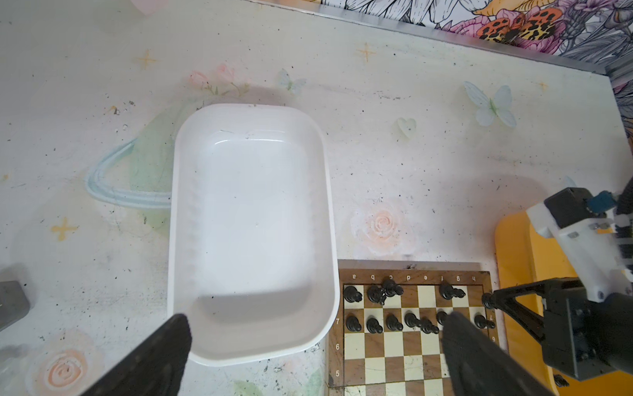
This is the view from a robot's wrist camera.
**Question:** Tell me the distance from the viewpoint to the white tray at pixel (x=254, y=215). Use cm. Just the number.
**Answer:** 33.5

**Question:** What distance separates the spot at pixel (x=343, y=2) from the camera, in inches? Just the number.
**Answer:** 17.5

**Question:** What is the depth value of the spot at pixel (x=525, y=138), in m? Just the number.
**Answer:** 0.468

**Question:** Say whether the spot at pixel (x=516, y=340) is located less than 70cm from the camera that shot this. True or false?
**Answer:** True

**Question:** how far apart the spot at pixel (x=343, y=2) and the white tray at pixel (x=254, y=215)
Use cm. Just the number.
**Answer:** 38.6

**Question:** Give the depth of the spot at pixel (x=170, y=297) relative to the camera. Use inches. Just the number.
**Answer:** 9.6

